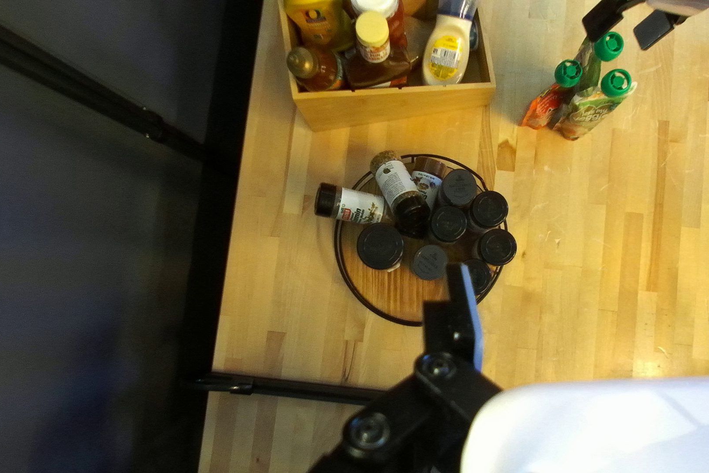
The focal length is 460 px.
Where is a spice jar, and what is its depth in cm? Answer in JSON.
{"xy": [404, 197], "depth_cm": 57.1}
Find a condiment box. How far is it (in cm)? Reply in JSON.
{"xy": [334, 109], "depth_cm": 62.3}
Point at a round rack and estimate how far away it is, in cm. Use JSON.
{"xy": [392, 291], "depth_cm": 66.3}
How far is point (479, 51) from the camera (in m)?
0.654
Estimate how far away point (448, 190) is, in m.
0.549
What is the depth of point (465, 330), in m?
0.112
